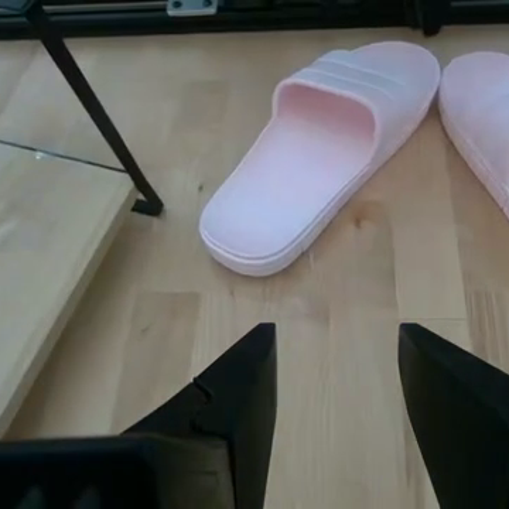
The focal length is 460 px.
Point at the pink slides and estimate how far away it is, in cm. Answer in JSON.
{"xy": [314, 156], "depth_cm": 35.2}
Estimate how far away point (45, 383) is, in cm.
31.0
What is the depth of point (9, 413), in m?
0.262
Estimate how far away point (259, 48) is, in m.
0.453
